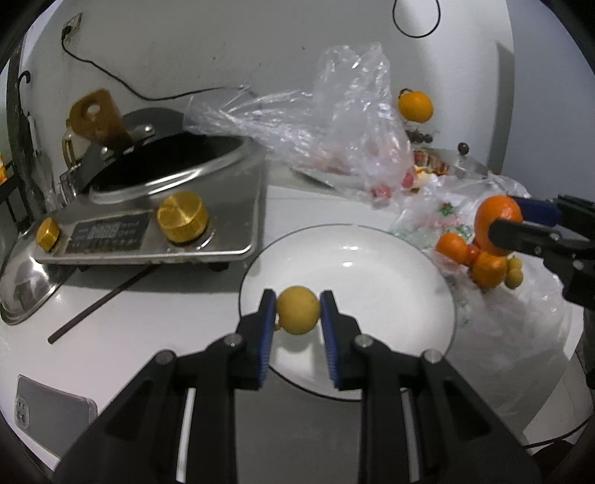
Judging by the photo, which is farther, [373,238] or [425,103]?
[425,103]

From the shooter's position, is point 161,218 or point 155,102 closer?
point 161,218

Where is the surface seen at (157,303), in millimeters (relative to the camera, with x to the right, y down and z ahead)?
(-139, 63, 193)

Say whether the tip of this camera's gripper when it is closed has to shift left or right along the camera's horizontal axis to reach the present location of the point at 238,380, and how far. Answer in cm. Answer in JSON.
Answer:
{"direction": "left", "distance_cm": 1.9}

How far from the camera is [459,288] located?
7.80 inches

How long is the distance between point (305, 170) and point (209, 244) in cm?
23.7

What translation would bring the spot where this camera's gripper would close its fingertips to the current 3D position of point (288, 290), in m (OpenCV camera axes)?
(-0.004, -0.008, -0.013)

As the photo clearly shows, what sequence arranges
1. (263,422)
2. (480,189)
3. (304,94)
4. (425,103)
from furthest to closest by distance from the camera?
(425,103) → (304,94) → (480,189) → (263,422)

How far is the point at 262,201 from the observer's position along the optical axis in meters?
0.359

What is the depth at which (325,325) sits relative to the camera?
0.309 feet

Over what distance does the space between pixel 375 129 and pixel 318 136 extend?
0.095 m

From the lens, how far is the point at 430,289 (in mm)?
178

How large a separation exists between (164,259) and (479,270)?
0.308 m

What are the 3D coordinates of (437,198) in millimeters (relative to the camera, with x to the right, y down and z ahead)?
(189, -56, 260)

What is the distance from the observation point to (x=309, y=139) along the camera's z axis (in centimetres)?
35.5

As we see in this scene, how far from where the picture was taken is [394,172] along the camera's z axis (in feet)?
1.073

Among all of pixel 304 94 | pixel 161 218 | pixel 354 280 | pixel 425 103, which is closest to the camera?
pixel 161 218

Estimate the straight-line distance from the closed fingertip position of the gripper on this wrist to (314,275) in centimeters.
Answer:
8.8

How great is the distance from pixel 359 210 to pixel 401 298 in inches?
6.78

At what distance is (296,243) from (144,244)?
0.470 ft

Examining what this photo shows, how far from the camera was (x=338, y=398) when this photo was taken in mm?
103

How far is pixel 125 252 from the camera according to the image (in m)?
0.158

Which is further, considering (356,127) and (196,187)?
(356,127)

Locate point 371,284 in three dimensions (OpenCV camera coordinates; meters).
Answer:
(0.072, 0.041, 0.206)

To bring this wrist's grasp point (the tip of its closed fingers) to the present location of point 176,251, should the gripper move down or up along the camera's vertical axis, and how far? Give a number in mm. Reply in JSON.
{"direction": "up", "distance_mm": 26}

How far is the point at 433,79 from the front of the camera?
495 mm

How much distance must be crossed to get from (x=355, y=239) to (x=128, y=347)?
0.827 feet
